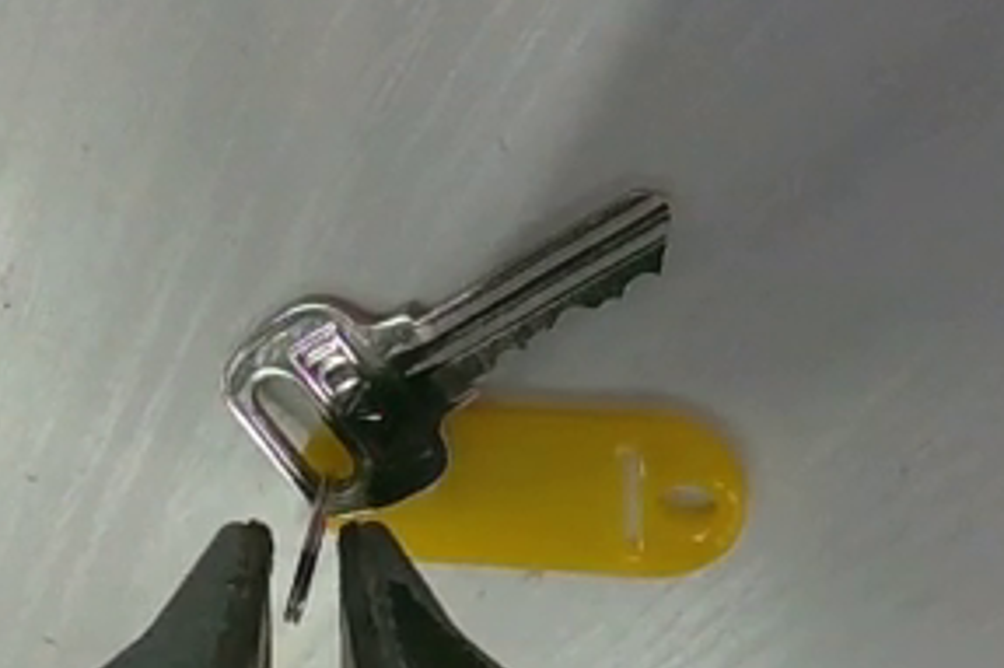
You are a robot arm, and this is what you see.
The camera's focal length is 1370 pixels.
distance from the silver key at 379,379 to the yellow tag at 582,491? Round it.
roughly 1 inch

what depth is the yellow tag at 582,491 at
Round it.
Roughly 6 inches from the viewpoint.

